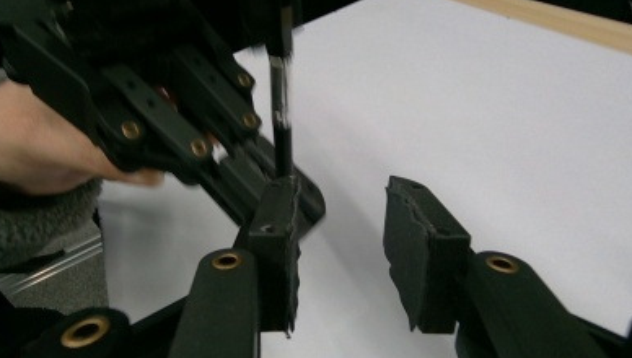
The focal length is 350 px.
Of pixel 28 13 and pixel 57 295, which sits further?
pixel 57 295

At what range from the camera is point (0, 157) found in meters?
0.159

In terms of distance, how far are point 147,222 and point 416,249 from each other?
28.2cm

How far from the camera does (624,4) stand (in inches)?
44.57

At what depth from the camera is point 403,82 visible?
0.367 meters

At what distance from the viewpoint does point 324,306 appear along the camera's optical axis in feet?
0.732

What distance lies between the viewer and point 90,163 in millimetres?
144

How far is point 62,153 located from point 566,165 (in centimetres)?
31.0

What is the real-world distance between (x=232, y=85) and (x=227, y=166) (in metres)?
0.047

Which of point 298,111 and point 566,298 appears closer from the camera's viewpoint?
point 566,298

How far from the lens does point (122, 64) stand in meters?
0.129

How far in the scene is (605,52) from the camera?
337mm

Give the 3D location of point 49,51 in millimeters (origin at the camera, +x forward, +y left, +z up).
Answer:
(113, 88, 42)

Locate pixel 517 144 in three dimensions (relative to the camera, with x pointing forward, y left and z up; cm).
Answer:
(28.2, -15.9, 2.8)

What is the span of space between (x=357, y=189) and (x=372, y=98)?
0.394ft

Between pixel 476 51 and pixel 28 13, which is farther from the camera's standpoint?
pixel 476 51

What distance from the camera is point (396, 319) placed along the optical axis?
21.0 cm

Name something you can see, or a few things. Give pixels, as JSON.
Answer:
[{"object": "stick", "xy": [282, 104]}]
